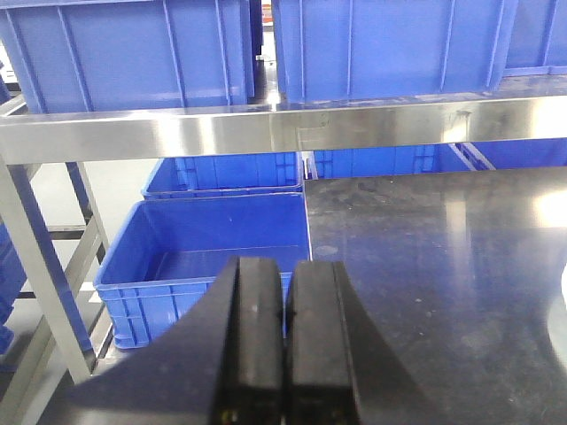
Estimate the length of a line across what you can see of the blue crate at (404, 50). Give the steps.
Physical size ≈ 31.9 cm
Edge pixels: (276, 50), (507, 50)
Size in the image = 507 − 276 = 231 px
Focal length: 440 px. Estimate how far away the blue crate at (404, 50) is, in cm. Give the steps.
Depth = focal length × physical size ÷ size in the image = 440 × 31.9 ÷ 231 = 60.8 cm
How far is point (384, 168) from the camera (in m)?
1.39
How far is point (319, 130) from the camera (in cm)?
59.4
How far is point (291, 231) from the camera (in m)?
1.16
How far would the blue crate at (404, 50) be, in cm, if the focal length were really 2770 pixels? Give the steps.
Depth = focal length × physical size ÷ size in the image = 2770 × 31.9 ÷ 231 = 382.5 cm
